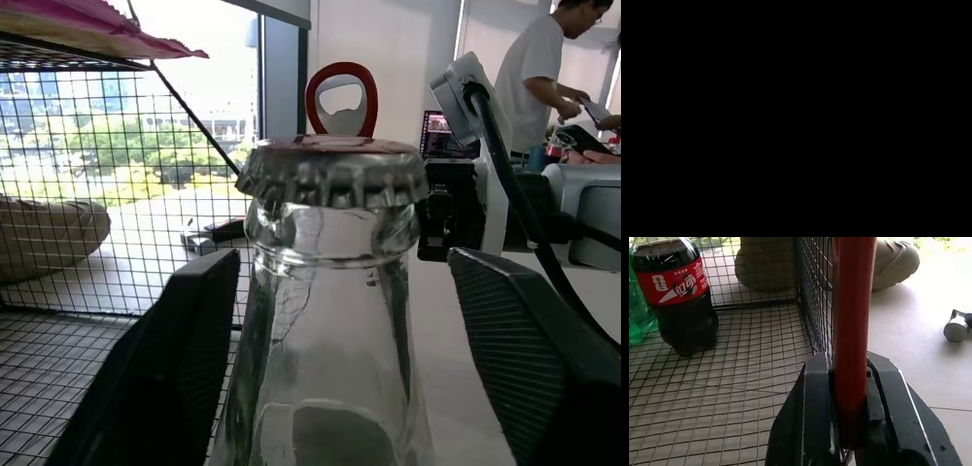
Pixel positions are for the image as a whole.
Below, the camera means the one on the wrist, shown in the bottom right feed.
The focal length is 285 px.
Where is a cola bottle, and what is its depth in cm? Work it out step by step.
Position in the image: (671, 276)
Endpoints: (639, 283), (700, 258)
Size in the image = sqrt((700 - 639)**2 + (283 - 258)**2) = 66 px
Physical size ~ 5.8 cm
Depth = focal length * physical size / size in the image = 285 * 5.8 / 66 = 25.0 cm
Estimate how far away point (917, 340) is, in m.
0.323
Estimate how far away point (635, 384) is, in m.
0.277
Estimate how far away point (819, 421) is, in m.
0.061
